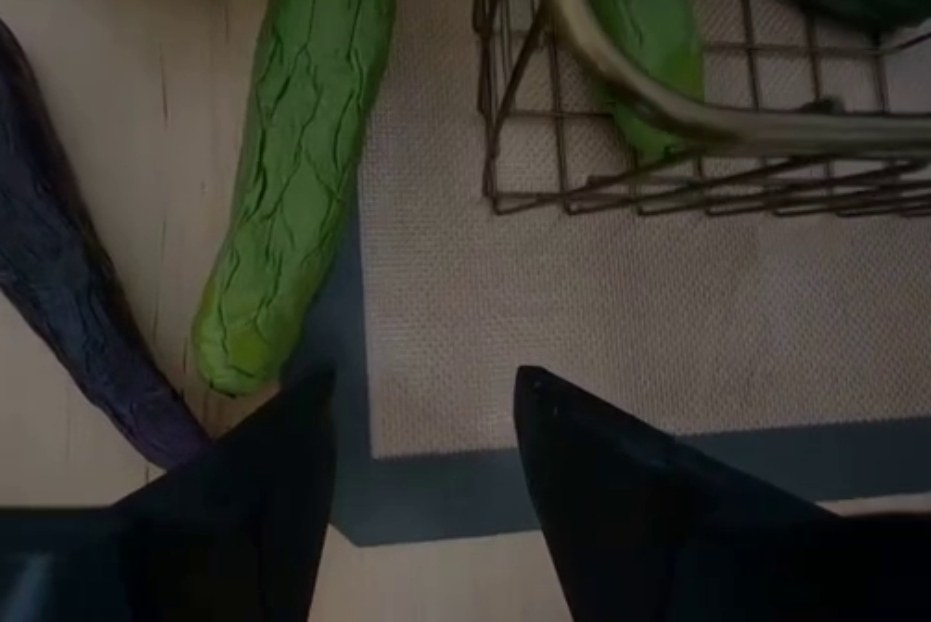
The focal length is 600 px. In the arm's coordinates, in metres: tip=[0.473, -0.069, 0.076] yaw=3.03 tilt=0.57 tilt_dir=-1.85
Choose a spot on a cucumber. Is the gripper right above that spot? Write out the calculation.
Cucumber: pixel (295, 175)
Going straight down, the gripper lands at: (389, 409)
Offset right in the image ≈ -0.029 m
Offset up in the image ≈ 0.061 m
Image right, in the arm's axes = (cos(yaw), sin(yaw)) = (cos(3.03), sin(3.03)) = (-0.994, 0.111)
Image up, in the arm's axes = (-sin(yaw), cos(yaw)) = (-0.111, -0.994)
Move = offset right * image right + offset up * image up = -0.029 * (-0.994, 0.111) + 0.061 * (-0.111, -0.994) = (0.022, -0.064) m
Target = tip + move = (0.473, -0.069) + (0.022, -0.064) = (0.495, -0.133) m
Length of the move = sqrt(0.022^2 + (-0.064)^2) = 0.068 m
Lined up (within 0.02 m)? 0.068 >= 0.02, so no
